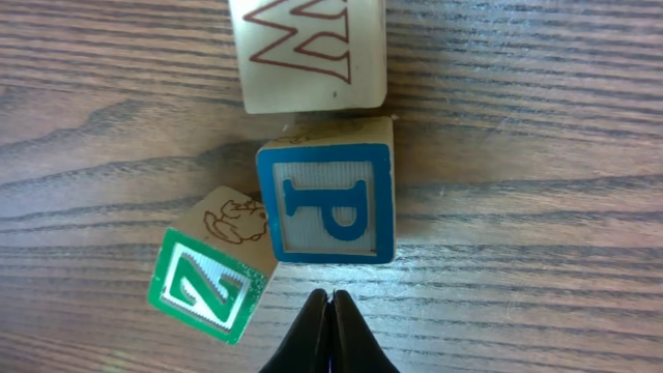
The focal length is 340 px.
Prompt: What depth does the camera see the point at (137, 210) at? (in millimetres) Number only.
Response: 126

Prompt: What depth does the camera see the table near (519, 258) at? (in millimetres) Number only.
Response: 105

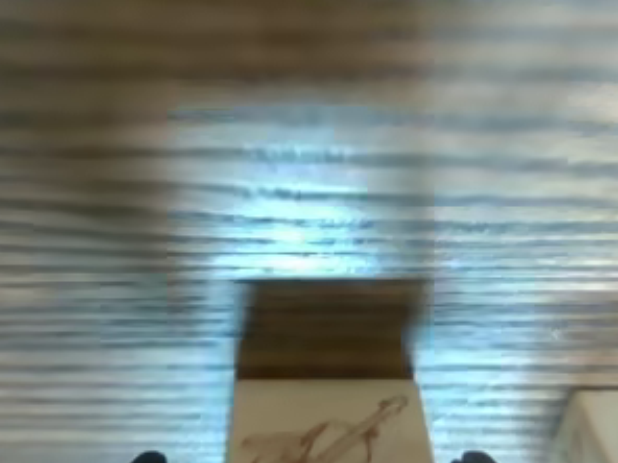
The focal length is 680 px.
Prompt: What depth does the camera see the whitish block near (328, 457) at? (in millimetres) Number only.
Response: 94

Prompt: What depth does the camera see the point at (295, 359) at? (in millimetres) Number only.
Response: 111

